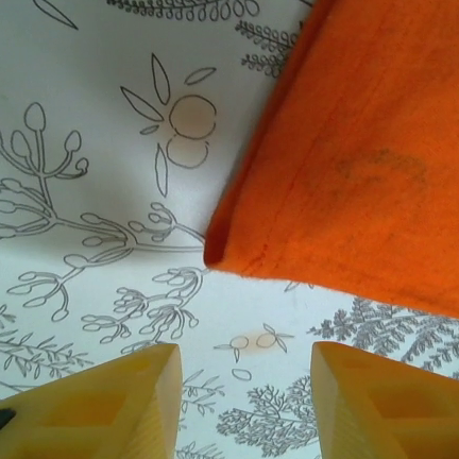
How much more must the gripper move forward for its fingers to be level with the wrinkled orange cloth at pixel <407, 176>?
About 3.4 cm.

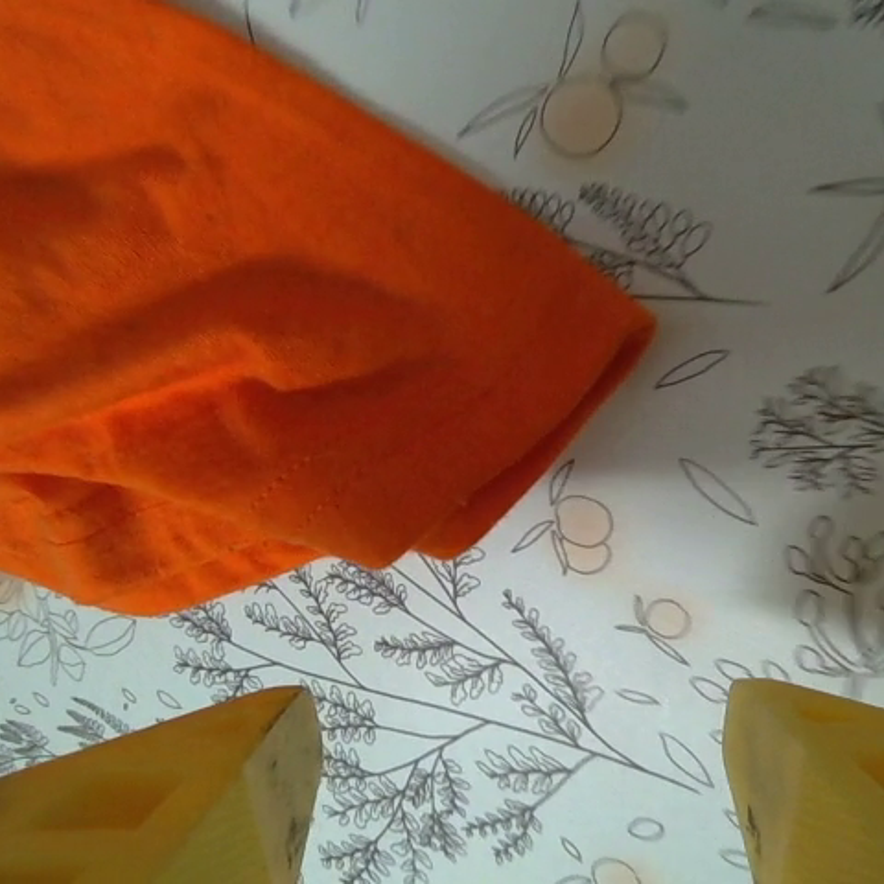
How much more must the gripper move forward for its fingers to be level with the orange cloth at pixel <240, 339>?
About 4.4 cm.

